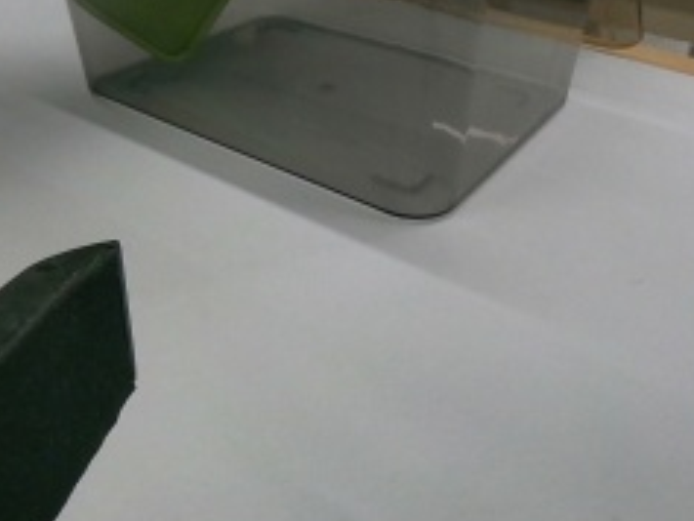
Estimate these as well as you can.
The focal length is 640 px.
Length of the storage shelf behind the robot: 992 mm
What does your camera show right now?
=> A clear, grey-tinted plastic container sits on a white surface, with part of a green object near its left side and a dark gripper finger in the lower left.
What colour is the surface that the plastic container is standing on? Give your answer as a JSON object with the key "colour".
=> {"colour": "white"}
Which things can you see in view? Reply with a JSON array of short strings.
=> ["transparent plastic container", "green object with a rounded corner", "white surface", "dark gripper finger"]
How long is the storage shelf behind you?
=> The storage shelf behind me is 992 mm long.
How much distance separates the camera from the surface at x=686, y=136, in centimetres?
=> 31.7 cm.
